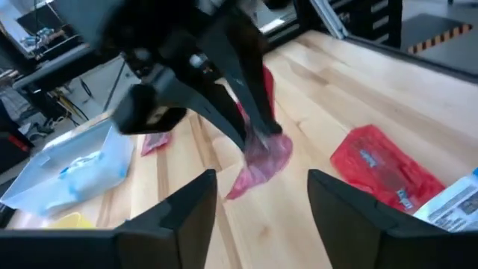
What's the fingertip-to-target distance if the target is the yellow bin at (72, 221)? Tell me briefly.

My estimate: 26.9 centimeters.

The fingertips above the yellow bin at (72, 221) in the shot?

Yes.

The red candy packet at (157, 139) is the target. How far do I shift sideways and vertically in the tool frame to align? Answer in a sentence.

The gripper should go 16.8 centimeters left and 10.3 centimeters down.

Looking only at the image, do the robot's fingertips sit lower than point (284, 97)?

Yes.

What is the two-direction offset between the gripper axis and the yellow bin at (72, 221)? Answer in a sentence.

The alignment correction needed for the yellow bin at (72, 221) in the end effector's frame is 20.2 centimeters left and 12.7 centimeters down.

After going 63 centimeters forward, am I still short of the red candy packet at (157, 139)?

no

